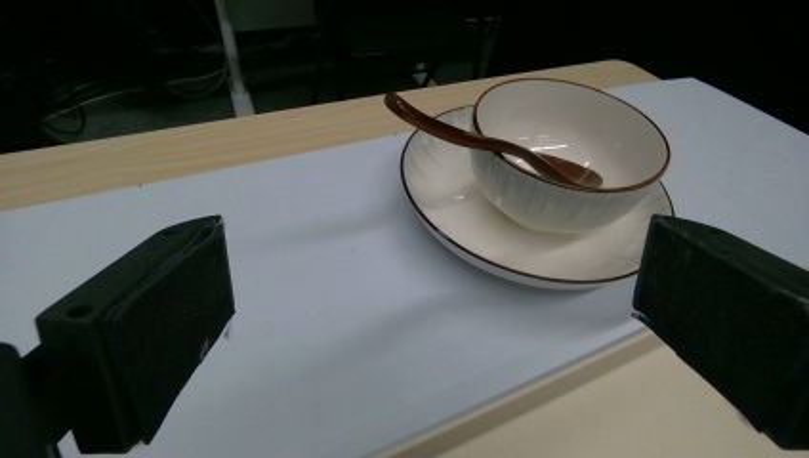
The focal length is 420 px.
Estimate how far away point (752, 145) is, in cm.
39.3
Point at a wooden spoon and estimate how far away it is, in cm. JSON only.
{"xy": [445, 132], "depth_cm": 18.9}
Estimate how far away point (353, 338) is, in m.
0.218
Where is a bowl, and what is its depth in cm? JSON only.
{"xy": [558, 117], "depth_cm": 28.8}
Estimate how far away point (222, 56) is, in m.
1.818
